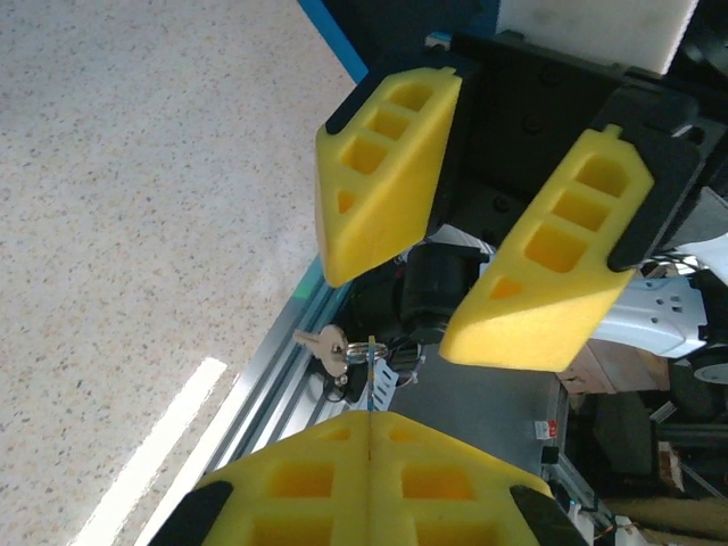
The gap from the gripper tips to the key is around 36 cm.
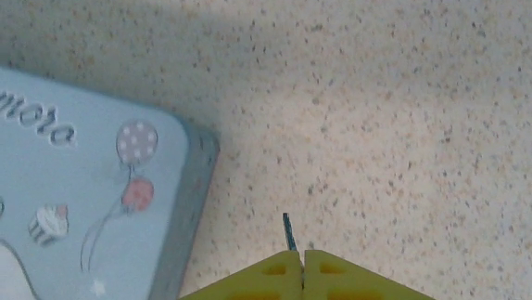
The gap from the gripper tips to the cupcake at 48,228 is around 10 cm.
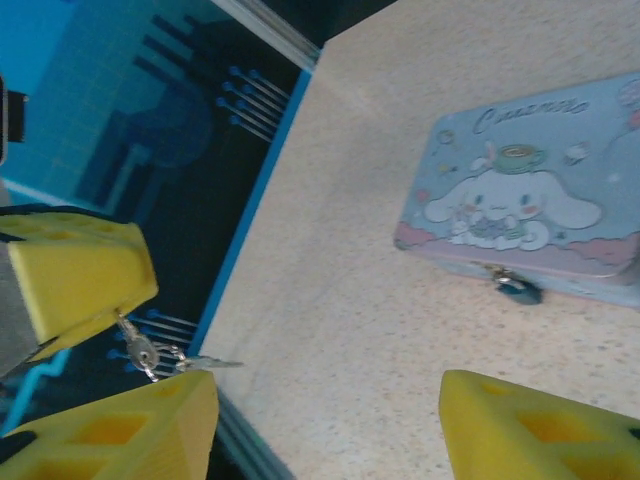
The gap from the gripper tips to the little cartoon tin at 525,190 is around 22 cm.
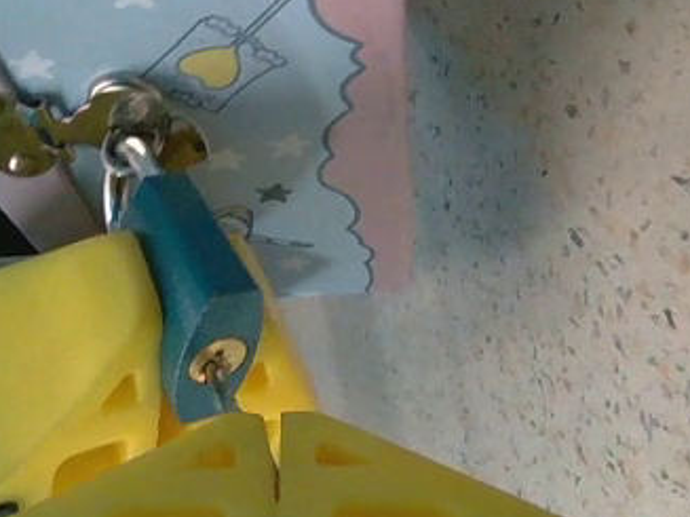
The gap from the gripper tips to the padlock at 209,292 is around 2 cm.
